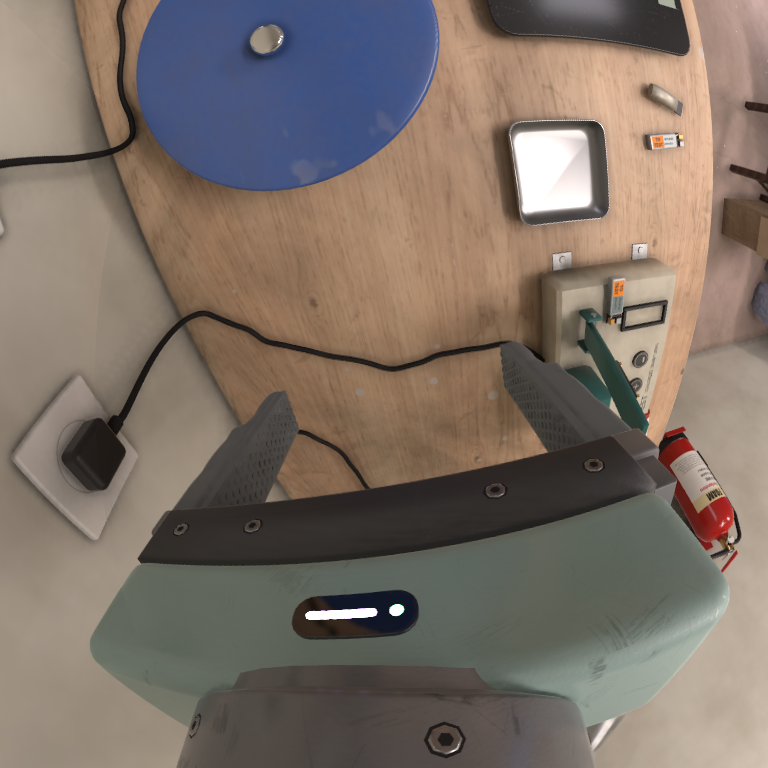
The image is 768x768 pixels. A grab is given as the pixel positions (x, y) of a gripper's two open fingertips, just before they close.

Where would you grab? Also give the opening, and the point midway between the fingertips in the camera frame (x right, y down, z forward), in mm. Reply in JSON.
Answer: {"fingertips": [[662, 116], [667, 86]], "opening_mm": 37, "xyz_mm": [276, -277, 208]}

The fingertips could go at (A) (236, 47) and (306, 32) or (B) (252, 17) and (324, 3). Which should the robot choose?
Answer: A

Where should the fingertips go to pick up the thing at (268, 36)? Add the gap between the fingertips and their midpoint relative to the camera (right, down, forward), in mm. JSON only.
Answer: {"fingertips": [[245, 67], [298, 21]], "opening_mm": 43, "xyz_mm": [-66, -200, 143]}

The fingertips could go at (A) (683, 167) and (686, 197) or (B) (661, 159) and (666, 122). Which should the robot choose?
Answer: B

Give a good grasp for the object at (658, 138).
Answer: [[660, 122], [665, 158]]

